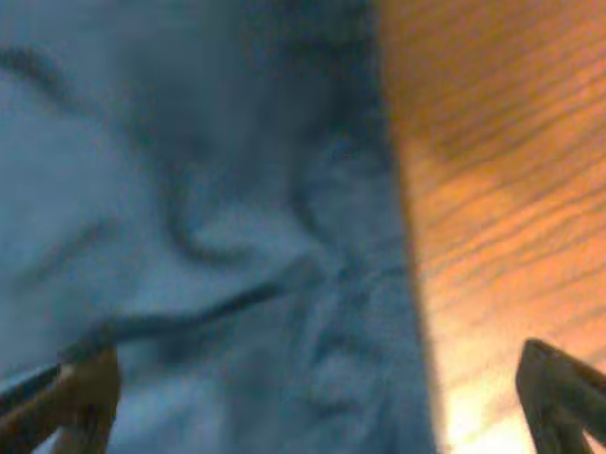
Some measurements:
Using the camera on my hand, how far up or down is the fabric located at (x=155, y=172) from where I point? Give it in mm. A rough figure will do.
22 mm up.
How far should the end effector advance along its axis to be level with the fabric? Give it in mm. A rough figure will do.
87 mm.
The gripper needs to line up with the fabric; what side-to-side move does that take? Give it in mm. A rough figure will do.
65 mm left.
